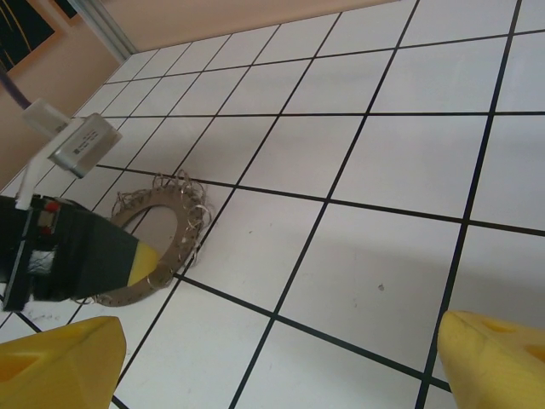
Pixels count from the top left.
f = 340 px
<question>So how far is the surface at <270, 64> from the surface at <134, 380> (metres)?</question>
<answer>0.389 m.</answer>
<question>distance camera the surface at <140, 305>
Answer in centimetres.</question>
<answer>29.2 cm.</answer>
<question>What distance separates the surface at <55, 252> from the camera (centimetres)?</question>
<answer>20.1 cm.</answer>
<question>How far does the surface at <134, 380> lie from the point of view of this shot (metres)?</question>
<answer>0.250 m.</answer>
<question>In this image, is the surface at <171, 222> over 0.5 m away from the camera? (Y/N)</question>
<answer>N.</answer>
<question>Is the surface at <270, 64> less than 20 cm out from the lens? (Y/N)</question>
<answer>N.</answer>
